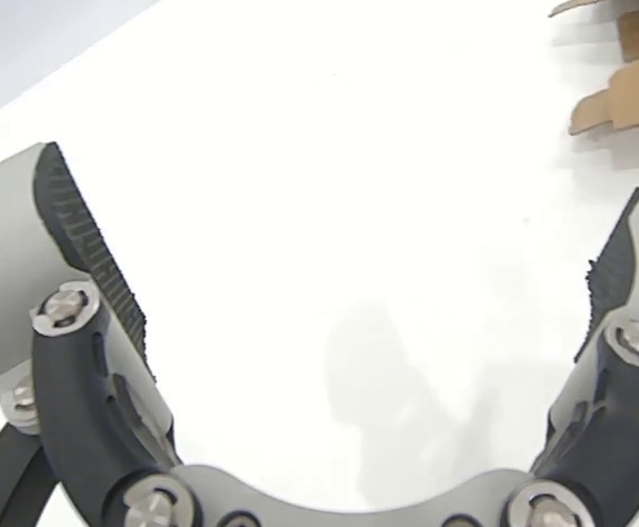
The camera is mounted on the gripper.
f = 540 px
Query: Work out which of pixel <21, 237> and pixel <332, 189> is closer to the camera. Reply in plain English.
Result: Comparing how far pixel <21, 237> and pixel <332, 189> are from the camera, the nearer is pixel <21, 237>.
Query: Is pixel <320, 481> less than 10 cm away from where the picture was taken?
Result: no
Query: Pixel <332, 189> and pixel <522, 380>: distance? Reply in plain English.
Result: Pixel <332, 189> and pixel <522, 380> sit about 13 cm from each other.
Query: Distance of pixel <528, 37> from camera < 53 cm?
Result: yes
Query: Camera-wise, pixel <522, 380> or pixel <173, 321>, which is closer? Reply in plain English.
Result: Of the two, pixel <522, 380> and pixel <173, 321>, the one nearest the camera is pixel <522, 380>.
